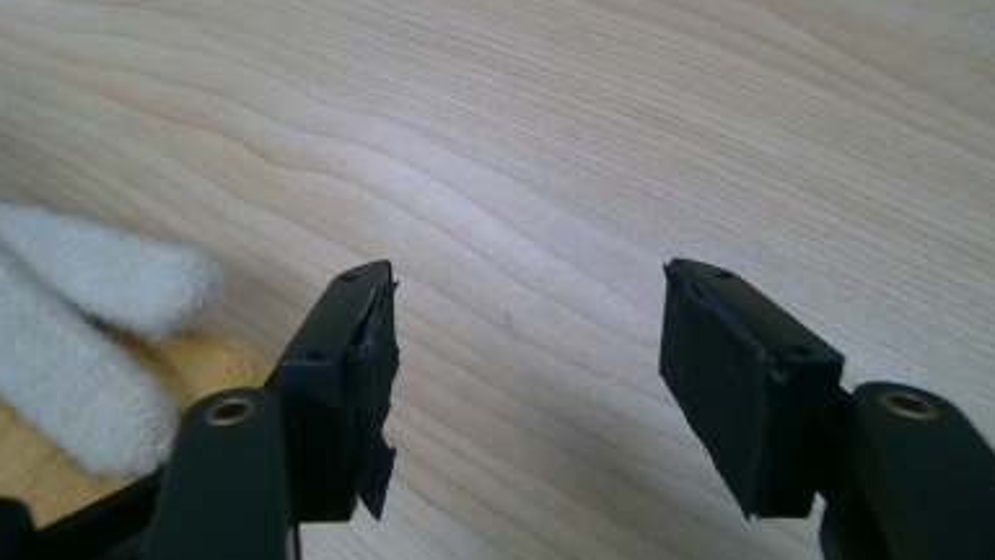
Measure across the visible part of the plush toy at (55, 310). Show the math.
True size ~ 5.3 cm
Endpoints: (26, 421), (80, 221)
Apparent size = sqrt((80 - 26)**2 + (421 - 221)**2) = 207 px
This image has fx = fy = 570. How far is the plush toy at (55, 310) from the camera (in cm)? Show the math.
Distance from the camera = focal length * true size / apparent size = 570 * 5.3 / 207 = 14.6 cm
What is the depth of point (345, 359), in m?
0.071
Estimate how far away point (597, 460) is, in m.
0.132
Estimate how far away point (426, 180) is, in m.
0.172
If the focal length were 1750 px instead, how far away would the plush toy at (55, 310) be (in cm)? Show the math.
Distance from the camera = focal length * true size / apparent size = 1750 * 5.3 / 207 = 44.8 cm
